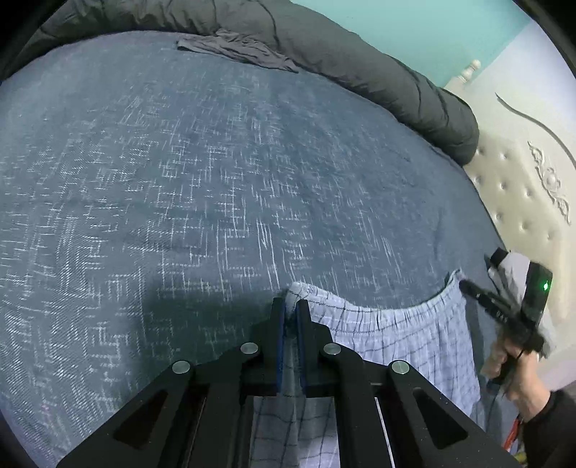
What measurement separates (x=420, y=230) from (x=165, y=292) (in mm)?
321

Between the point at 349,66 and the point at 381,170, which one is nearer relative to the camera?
the point at 381,170

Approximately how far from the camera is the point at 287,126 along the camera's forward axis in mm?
244

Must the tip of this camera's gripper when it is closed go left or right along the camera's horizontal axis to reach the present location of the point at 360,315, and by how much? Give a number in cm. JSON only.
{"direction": "right", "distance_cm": 5.3}

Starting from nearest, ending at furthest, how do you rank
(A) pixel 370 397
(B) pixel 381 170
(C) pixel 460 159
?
(A) pixel 370 397
(B) pixel 381 170
(C) pixel 460 159

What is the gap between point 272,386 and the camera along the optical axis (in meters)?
0.063

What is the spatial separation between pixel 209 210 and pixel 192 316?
72 millimetres

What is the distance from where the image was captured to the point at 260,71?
0.309m

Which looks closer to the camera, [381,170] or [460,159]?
[381,170]

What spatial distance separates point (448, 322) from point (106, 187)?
345 millimetres

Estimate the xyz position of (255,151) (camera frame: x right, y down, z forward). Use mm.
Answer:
(-32, -90, 195)

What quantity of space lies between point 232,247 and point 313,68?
53.1 cm

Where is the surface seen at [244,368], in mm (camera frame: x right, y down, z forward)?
(-15, 42, 69)

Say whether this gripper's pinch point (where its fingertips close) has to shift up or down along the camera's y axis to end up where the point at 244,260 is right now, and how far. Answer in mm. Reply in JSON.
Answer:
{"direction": "up", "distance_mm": 27}

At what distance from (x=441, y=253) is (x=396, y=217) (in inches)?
4.68

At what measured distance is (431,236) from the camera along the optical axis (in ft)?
0.997

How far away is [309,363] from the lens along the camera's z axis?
0.072 metres

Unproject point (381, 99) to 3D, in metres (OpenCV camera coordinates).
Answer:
(0.273, -0.438, 0.517)

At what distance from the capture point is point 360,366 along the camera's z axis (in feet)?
0.210

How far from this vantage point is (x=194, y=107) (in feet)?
0.608

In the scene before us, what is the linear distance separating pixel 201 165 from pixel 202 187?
0.023 metres

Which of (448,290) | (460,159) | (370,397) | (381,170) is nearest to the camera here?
(370,397)

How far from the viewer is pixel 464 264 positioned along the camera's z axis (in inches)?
13.65

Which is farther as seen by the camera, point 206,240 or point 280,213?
point 280,213

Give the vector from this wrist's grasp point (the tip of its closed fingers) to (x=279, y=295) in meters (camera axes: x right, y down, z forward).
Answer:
(-0.006, -0.005, 0.012)

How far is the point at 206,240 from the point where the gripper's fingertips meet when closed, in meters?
0.065

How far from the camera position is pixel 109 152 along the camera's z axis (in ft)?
0.398
